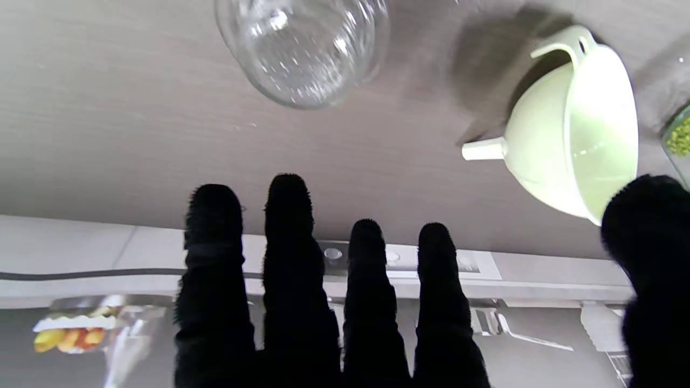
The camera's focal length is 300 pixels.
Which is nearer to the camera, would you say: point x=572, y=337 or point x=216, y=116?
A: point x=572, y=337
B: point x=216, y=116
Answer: B: point x=216, y=116
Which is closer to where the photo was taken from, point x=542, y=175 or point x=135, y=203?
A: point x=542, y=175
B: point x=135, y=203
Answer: A: point x=542, y=175
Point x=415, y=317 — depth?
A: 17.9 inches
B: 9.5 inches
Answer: A: 17.9 inches
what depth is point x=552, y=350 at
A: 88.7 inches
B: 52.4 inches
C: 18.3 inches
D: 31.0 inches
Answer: C: 18.3 inches
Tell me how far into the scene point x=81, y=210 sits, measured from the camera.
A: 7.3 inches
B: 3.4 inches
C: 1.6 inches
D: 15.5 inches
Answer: D: 15.5 inches
